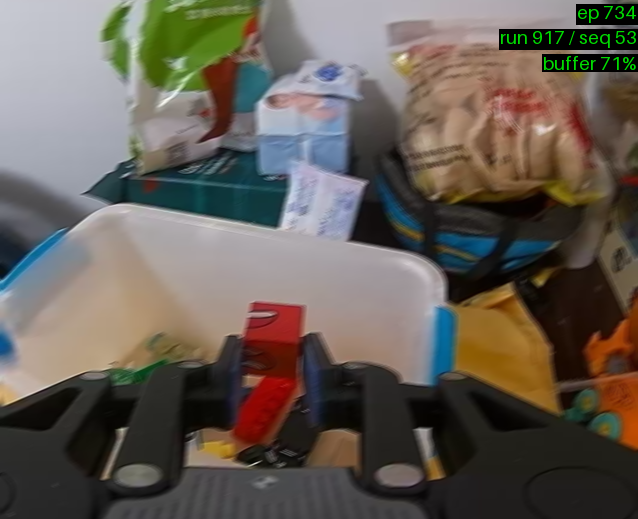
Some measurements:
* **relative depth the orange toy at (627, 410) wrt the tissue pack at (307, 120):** -19.1 centimeters
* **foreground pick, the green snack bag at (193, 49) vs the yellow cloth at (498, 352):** the yellow cloth
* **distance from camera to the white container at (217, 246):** 32.6 centimeters
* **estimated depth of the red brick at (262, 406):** 32.9 centimeters
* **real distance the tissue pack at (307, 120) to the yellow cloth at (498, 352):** 30.7 centimeters
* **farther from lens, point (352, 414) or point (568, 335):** point (568, 335)
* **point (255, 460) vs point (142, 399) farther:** point (255, 460)
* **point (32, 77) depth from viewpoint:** 65.5 centimeters
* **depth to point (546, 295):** 48.7 centimeters
